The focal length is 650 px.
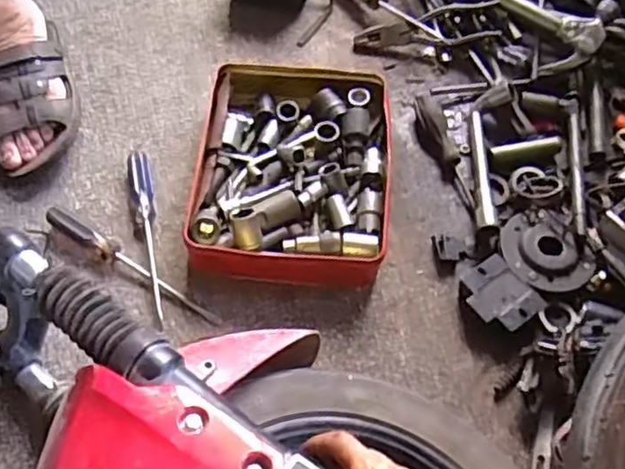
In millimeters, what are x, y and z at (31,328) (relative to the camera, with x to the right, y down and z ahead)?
(-273, 91, 625)

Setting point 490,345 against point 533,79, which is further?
point 533,79

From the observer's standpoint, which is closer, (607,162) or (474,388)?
(474,388)

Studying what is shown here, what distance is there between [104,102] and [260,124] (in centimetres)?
20.8

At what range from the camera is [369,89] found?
2.588ft

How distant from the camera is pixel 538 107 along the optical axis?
2.653ft

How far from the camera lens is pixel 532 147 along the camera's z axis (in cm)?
79.1

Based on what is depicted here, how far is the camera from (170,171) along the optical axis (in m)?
0.783

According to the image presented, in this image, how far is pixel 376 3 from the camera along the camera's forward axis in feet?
2.928

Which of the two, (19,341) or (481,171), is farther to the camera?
(481,171)

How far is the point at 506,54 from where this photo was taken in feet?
2.897

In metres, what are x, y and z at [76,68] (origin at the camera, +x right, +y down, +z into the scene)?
(-0.310, -0.217, 0.849)

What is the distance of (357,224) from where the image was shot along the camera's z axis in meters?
0.733

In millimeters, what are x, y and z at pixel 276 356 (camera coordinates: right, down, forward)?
(-32, 105, 566)

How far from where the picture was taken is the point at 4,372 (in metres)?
0.611

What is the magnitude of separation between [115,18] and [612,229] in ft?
2.279

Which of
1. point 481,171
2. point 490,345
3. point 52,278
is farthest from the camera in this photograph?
point 481,171

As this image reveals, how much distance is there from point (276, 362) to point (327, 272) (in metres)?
0.166

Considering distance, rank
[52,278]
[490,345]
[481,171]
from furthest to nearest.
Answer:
[481,171]
[490,345]
[52,278]

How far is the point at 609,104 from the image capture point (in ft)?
2.730

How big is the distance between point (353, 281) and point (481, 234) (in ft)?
0.521

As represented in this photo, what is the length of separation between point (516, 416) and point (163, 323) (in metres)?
0.368

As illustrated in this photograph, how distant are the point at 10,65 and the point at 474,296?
1.951 ft
